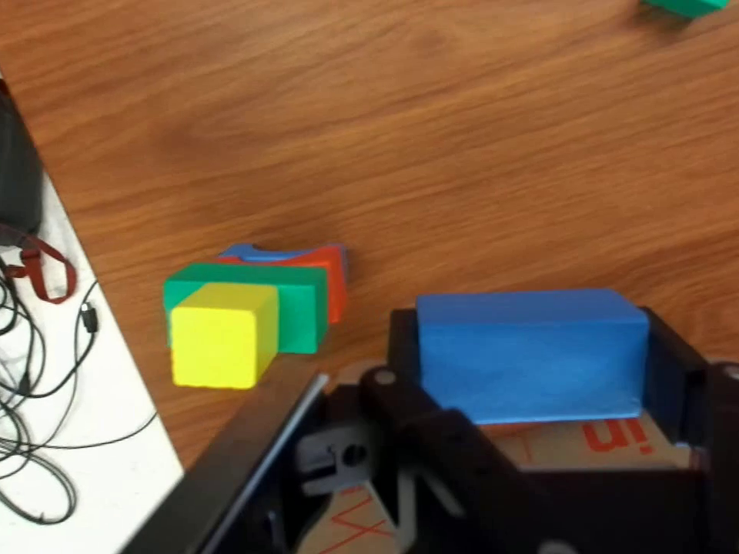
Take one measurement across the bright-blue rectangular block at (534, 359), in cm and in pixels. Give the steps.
Actual size ~ 3.6 cm
Edge pixels: (532, 292), (536, 422)
Size in pixels = sqrt((536 - 532)**2 + (422 - 292)**2) = 130 px
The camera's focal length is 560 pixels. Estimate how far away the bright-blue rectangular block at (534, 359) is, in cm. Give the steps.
Distance = focal length * actual size / size in pixels = 560 * 3.6 / 130 = 15.5 cm
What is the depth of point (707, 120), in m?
0.294
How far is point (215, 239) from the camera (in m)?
0.316
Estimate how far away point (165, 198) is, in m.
0.310
